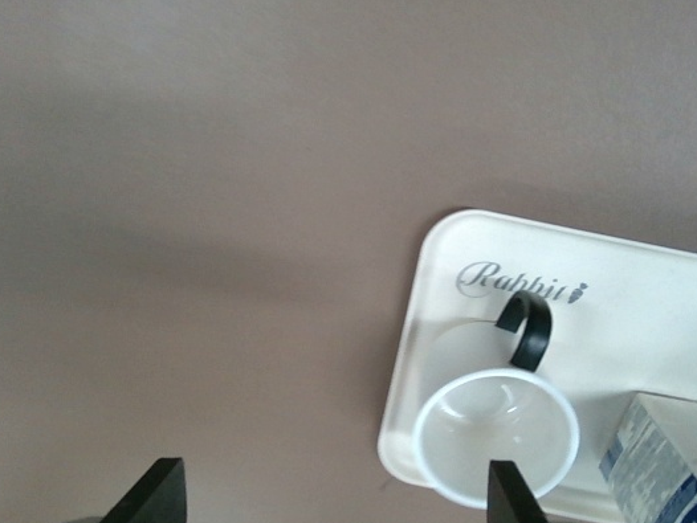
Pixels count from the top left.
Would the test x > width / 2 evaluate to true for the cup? yes
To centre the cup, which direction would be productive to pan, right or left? right
